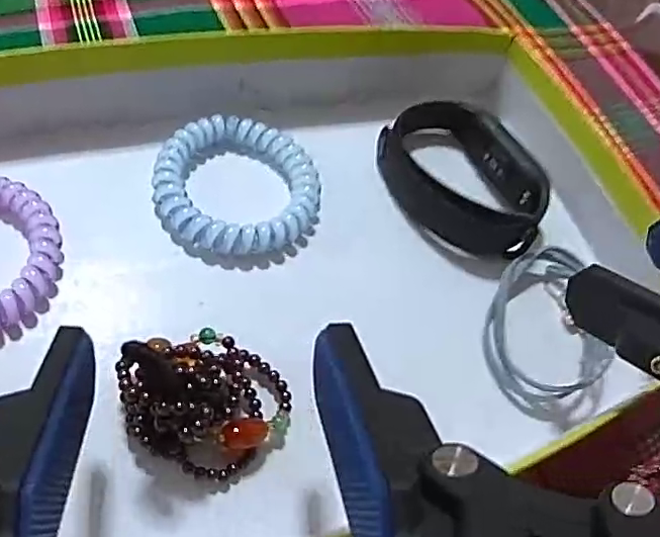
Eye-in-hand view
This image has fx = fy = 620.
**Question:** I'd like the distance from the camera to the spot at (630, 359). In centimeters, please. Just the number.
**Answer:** 14.6

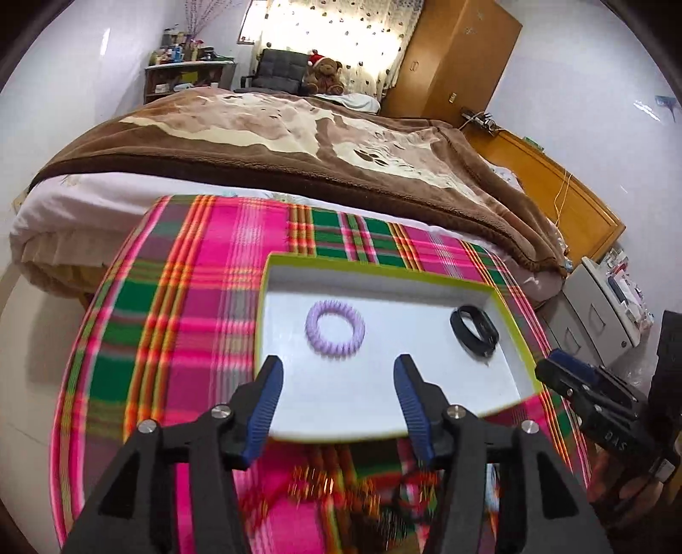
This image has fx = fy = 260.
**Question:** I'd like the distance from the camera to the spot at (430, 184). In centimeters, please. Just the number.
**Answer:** 76.9

